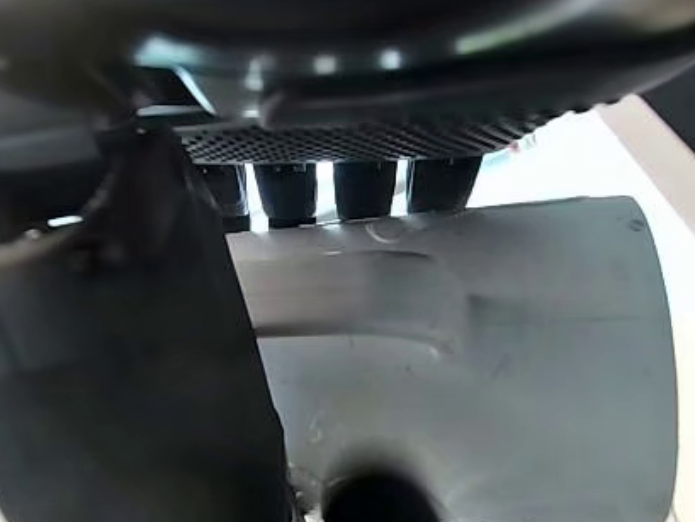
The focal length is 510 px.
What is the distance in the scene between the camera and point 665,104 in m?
0.56

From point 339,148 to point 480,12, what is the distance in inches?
1.50

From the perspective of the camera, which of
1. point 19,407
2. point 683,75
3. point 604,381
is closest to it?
point 19,407

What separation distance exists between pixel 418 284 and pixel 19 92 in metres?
0.06

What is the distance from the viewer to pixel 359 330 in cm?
8.4

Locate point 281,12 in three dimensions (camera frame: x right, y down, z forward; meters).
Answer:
(-0.006, -0.022, 0.049)

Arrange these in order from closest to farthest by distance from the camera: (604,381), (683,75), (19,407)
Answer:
(19,407), (604,381), (683,75)

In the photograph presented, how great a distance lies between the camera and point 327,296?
0.09 m

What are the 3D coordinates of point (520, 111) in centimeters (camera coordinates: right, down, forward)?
(2.1, -1.8, 6.7)

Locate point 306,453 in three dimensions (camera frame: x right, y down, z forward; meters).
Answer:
(-0.007, 0.033, 0.084)

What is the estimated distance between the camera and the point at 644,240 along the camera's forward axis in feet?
0.30

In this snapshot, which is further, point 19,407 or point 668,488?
point 668,488

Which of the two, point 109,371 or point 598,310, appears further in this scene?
point 598,310

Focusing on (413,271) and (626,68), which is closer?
(626,68)

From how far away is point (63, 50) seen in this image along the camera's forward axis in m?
0.05

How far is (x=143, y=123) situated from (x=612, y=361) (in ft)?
0.25

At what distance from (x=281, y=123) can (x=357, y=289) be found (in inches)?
1.31

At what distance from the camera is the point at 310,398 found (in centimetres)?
8.4

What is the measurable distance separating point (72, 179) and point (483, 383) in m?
0.07

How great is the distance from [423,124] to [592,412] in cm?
5.3

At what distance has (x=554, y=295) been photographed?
0.284 feet

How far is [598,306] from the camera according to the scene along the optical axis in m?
0.09

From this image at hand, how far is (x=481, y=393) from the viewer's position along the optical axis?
83mm
